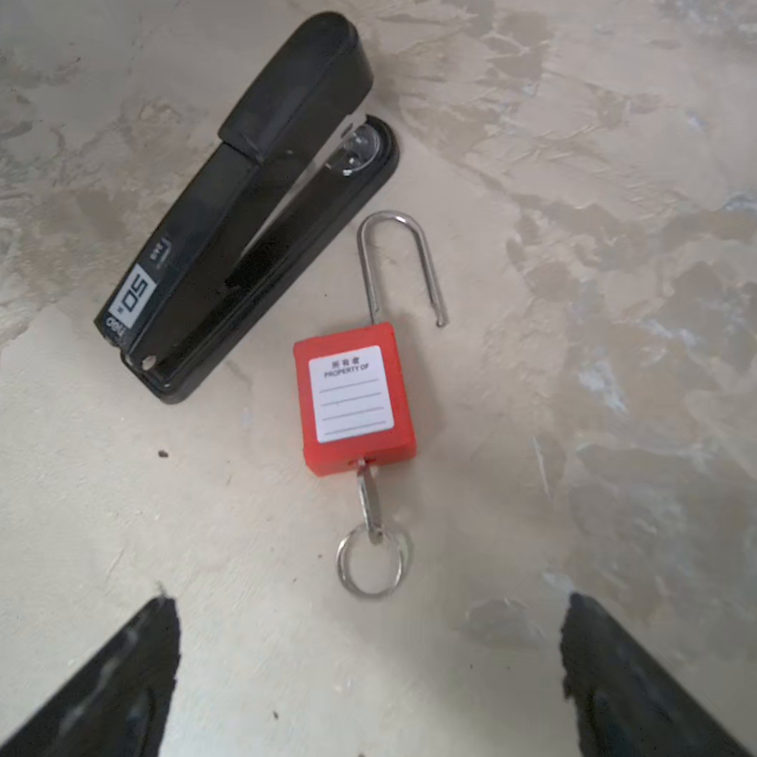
**Question:** Suppose the black stapler and the red padlock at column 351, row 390 swapped spots. In the image, which side of the red padlock would the black stapler then be on: right or left?
**Answer:** Right.

**Question:** If a finger tracing straight across the picture must touch the black stapler before the red padlock, does it start from the left or right?
**Answer:** Left.

